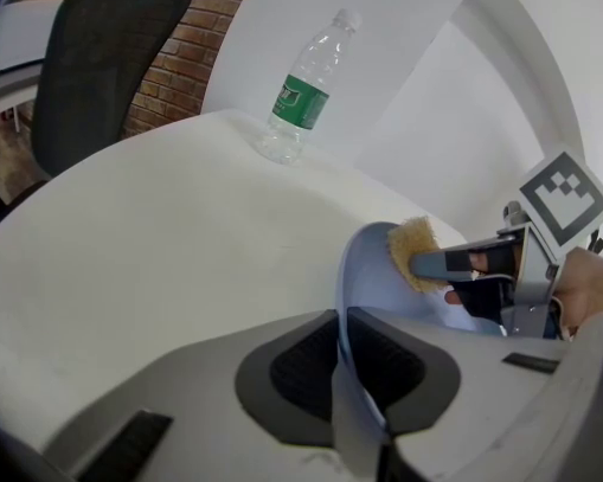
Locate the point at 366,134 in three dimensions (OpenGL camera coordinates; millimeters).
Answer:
(147, 250, -354)

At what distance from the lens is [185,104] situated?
17.71 inches

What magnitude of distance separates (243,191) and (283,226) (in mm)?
66

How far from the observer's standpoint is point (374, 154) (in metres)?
0.420

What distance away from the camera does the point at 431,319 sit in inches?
6.71

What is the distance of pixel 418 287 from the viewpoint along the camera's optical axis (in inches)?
7.01

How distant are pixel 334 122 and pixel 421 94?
10.19 inches

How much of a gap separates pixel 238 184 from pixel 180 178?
0.215ft

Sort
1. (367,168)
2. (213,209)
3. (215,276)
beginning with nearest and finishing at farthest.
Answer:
(215,276) → (213,209) → (367,168)

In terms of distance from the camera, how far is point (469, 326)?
0.164 metres

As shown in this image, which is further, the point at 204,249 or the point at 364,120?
the point at 364,120

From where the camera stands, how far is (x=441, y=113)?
32.7 centimetres

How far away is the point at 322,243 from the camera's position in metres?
0.193

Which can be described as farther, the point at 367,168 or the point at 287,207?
the point at 367,168

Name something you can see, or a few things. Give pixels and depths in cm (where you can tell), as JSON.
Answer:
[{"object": "black office chair", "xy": [100, 55]}, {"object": "green label", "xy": [302, 101], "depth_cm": 19.3}, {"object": "sponge", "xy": [412, 242], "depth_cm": 17.4}]

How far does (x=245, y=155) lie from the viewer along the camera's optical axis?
0.257 metres

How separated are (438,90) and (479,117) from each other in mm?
190

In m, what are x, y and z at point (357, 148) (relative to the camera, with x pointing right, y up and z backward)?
(0.130, 0.223, -0.379)
